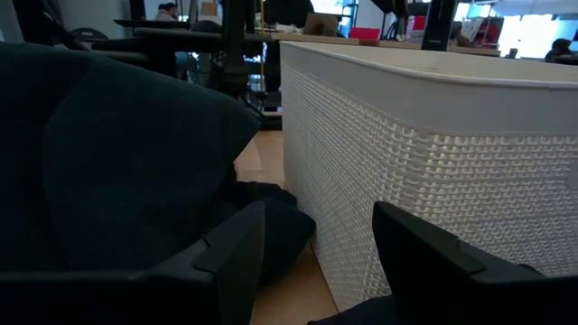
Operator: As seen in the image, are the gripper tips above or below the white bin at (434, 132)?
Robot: below
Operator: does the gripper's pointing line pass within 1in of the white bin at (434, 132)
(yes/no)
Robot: no
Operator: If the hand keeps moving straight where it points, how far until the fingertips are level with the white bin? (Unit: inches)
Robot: 1.3in
